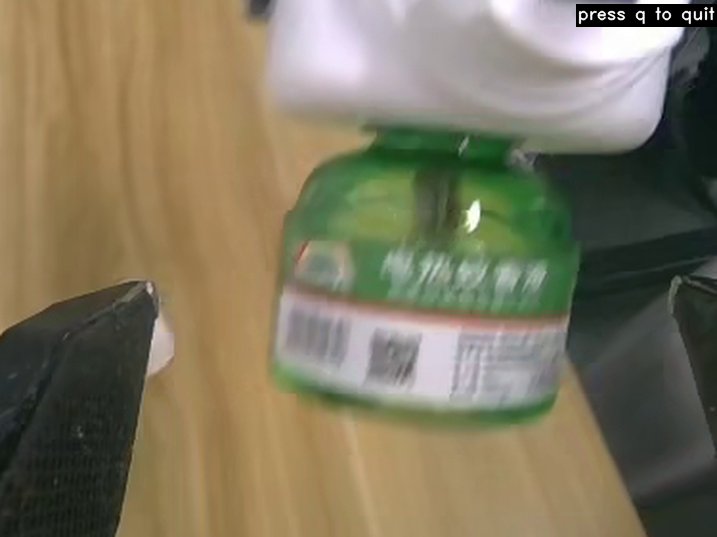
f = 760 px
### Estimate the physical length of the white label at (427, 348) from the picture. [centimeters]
4

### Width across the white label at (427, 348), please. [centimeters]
1

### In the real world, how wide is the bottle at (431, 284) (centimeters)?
4

